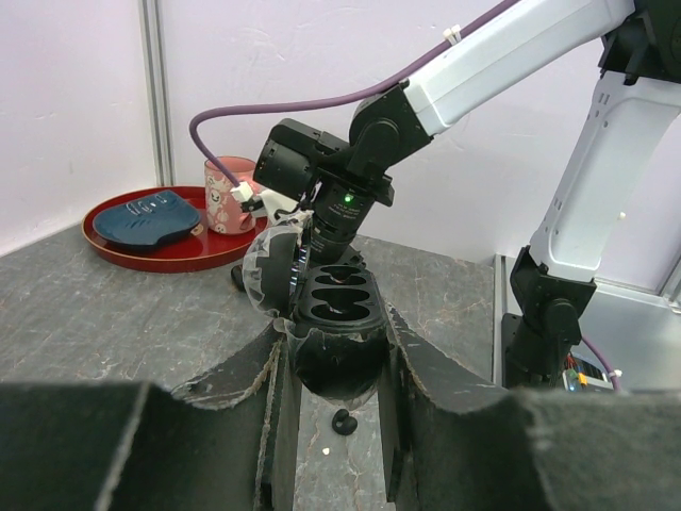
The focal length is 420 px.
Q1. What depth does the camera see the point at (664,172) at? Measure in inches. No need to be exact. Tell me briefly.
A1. Its depth is about 26 in.

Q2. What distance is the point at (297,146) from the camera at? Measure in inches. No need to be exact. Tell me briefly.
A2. That's 16 in.

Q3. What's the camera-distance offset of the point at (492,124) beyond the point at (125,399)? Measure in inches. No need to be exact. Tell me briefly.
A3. Just about 26 in.

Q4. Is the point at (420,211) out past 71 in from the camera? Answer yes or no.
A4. no

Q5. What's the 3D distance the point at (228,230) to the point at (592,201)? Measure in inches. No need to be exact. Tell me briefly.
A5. Roughly 22 in in a straight line.

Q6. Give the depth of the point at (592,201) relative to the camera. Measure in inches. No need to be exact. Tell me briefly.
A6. About 15 in.

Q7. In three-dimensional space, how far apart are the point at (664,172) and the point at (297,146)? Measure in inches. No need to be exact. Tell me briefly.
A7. Estimated: 24 in.

